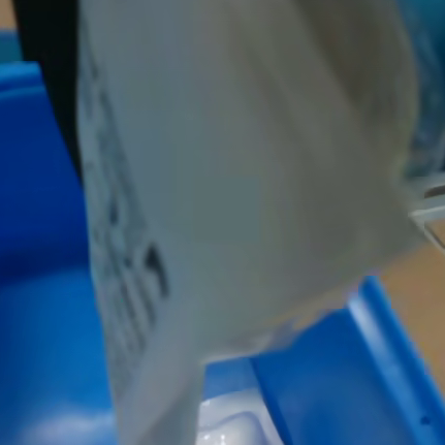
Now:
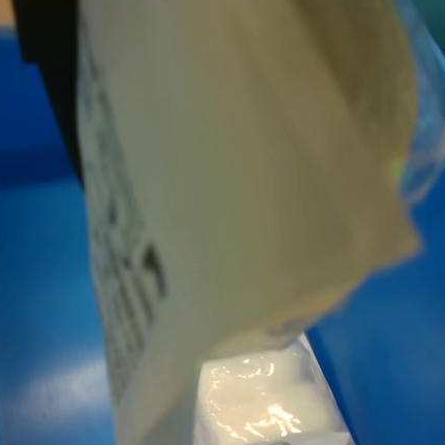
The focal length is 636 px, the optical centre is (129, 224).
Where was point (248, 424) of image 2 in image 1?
out of view
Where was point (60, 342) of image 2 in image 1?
[52, 423]
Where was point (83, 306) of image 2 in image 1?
[71, 389]
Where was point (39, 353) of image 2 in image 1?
[35, 435]
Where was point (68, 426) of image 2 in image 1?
out of view
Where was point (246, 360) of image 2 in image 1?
[206, 437]
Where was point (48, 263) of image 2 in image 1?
[39, 352]
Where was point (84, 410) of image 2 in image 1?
out of view
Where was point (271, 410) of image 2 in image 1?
out of view
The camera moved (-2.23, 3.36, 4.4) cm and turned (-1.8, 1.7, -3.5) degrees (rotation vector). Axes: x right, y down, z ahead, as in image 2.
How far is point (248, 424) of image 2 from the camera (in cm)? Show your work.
In image 1: out of view, so can't triangulate
Estimated depth ~ 21.3 cm
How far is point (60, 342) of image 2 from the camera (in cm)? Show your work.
In image 1: (52, 423)
Lens distortion: small
Without the rotation = (52, 423) rotated by (1.8, -1.7, 3.5) degrees = (22, 396)
Disparity in y = 396 - 342 = 54 px
Pixels from centre = 396 - 224 = 172 px
Depth = (focal length * move down - pixels from centre * move ahead) / disparity = (636 * 3.36 - 172 * 4.4) / 54 = (2136.96 - 756.8) / 54 = 1380.16 / 54 = 25.6 cm
